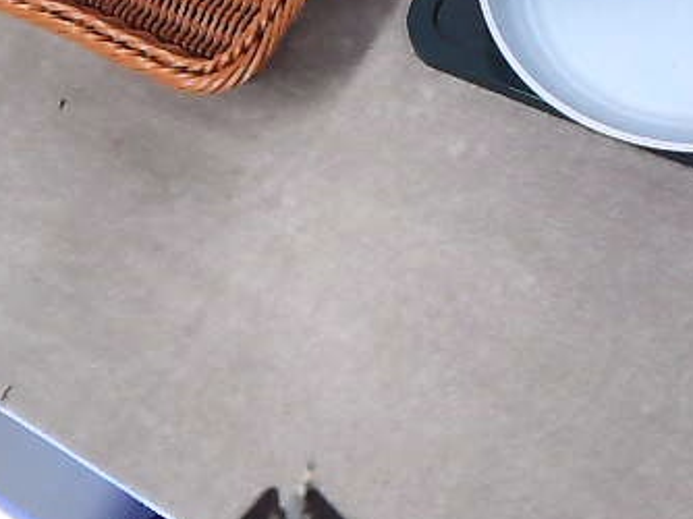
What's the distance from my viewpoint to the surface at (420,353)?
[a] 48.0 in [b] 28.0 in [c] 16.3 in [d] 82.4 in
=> [c]
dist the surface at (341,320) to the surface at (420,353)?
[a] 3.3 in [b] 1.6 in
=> [b]
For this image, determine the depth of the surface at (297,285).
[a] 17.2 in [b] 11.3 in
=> [a]
